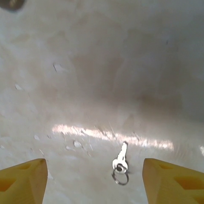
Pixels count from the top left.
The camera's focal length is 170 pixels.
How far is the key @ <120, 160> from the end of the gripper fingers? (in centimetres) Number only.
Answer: 6.1
